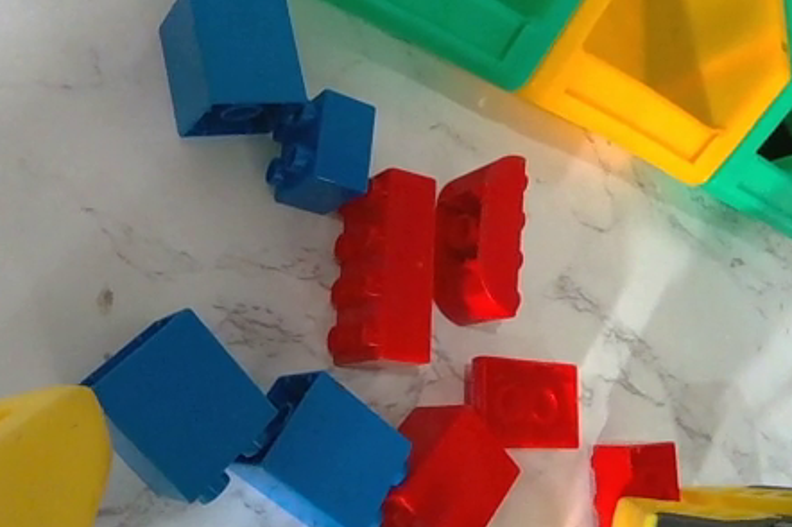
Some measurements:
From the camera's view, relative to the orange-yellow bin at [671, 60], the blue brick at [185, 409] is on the left.
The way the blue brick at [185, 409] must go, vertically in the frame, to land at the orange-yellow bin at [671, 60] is up.
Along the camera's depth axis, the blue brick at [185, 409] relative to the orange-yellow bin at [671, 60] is closer.
